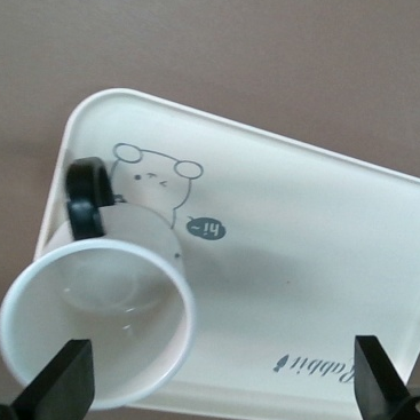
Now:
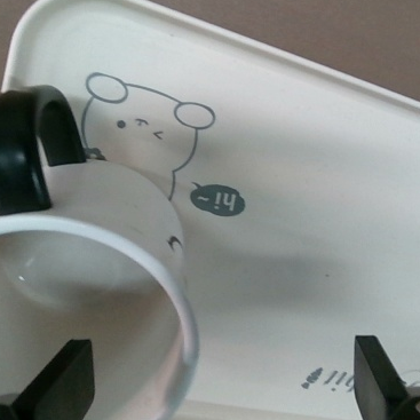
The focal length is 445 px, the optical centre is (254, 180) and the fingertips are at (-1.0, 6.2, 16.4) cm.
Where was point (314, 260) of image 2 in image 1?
[278, 271]
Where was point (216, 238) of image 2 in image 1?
[206, 256]
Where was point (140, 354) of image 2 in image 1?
[151, 339]
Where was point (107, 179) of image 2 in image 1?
[132, 214]
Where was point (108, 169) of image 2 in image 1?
[131, 208]
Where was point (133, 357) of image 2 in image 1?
[146, 342]
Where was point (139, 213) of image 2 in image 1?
[155, 237]
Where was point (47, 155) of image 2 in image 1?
[98, 201]
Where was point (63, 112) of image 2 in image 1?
[103, 172]
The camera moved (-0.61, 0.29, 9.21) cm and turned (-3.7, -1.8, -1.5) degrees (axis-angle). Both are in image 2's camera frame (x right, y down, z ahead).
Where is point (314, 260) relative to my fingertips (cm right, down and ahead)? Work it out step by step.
In image 1: (278, 271)
Lens distortion: small
Without the rotation = (278, 271) rotated by (3.7, 1.8, 1.5) degrees = (290, 242)
Disparity in x = 290 - 314 = -24 px
Pixels from centre = 290 - 254 = 36 px
Depth = (focal length * move right - pixels from centre * move ahead) / disparity = (445 * (-0.61) - 36 * 9.21) / (-24) = (-271.45 - 331.56) / (-24) = -603.01 / (-24) = 25.1 cm
Right of the camera = (x - centre x) * depth / focal length = (314 - 254) * 25.1 / 445 = 3.4 cm
Down from the camera = (y - centre y) * depth / focal length = (260 - 180) * 25.1 / 445 = 4.5 cm
From the fingertips = (right, down, depth) - fingertips = (3.4, 4.5, 25.1) - (-1.0, 6.2, 16.4) = (4.4, -1.7, 8.7) cm
Between the fingers? no
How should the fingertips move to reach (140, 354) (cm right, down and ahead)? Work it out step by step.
In image 1: (151, 339)
Lens distortion: small
Without the rotation = (151, 339) rotated by (3.7, 1.8, 1.5) degrees = (164, 304)
Disparity in y = 304 - 354 = -50 px
Pixels from centre = 304 - 180 = 124 px
Depth = (focal length * move down - pixels from centre * move ahead) / disparity = (445 * 0.29 - 124 * 9.21) / (-50) = (129.05 - 1142.04) / (-50) = -1012.99 / (-50) = 20.3 cm
Right of the camera = (x - centre x) * depth / focal length = (140 - 254) * 20.3 / 445 = -5.2 cm
Down from the camera = (y - centre y) * depth / focal length = (354 - 180) * 20.3 / 445 = 7.9 cm
From the fingertips = (right, down, depth) - fingertips = (-5.2, 7.9, 20.3) - (-1.0, 6.2, 16.4) = (-4.2, 1.7, 3.9) cm
Between the fingers? no
